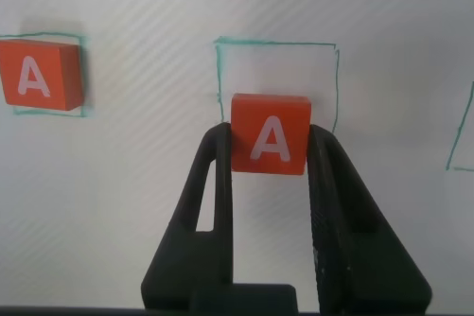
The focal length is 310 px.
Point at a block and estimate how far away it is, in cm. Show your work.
Location: (269, 116)
Edge pixels: (267, 172), (271, 94)
Size in pixels = sqrt((271 - 267)^2 + (172 - 94)^2) = 78 px
Actual size: about 3.1 cm
Distance from the camera = focal length * actual size / size in pixels = 310 * 3.1 / 78 = 12.3 cm
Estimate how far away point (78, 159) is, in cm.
17.0
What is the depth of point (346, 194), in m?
0.090
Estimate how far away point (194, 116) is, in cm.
15.7
